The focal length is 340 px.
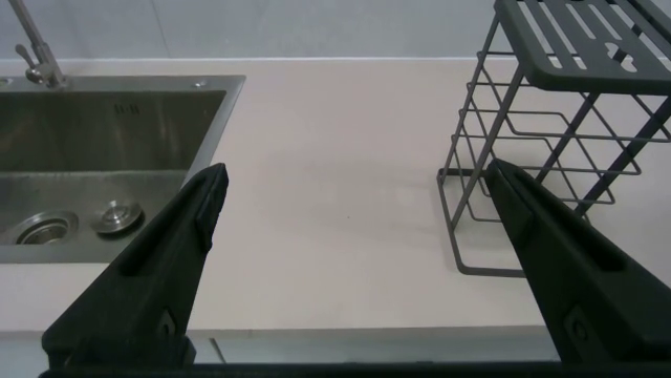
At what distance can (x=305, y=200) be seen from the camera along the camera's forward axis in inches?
16.04

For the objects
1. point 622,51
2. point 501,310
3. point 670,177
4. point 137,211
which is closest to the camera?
point 622,51

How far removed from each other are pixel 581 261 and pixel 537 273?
1.9 cm

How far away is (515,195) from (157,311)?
0.345 ft

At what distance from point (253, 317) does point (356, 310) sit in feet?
0.30

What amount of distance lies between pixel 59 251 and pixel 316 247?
267 millimetres

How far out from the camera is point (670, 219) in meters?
0.39

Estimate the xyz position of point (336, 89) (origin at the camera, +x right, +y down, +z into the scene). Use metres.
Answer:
(0.004, -0.186, 0.607)

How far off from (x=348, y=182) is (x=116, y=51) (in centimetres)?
59.5

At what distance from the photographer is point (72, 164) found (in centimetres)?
67.2

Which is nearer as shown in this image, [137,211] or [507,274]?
[507,274]

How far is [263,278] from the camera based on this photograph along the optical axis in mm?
330

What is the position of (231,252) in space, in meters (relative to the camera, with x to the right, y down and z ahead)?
(-0.106, 0.059, 0.353)

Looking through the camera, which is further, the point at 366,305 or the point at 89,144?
the point at 89,144

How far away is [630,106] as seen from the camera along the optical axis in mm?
579

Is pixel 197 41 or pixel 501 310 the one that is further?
pixel 197 41

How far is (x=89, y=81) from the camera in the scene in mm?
623

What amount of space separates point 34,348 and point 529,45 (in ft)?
1.52

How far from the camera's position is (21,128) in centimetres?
63.0

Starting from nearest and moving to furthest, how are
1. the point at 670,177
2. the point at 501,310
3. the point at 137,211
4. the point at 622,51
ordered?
the point at 622,51
the point at 501,310
the point at 670,177
the point at 137,211

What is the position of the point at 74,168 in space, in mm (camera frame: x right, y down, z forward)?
(-514, -53, 676)

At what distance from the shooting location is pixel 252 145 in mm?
486

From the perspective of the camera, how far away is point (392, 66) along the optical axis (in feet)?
2.25
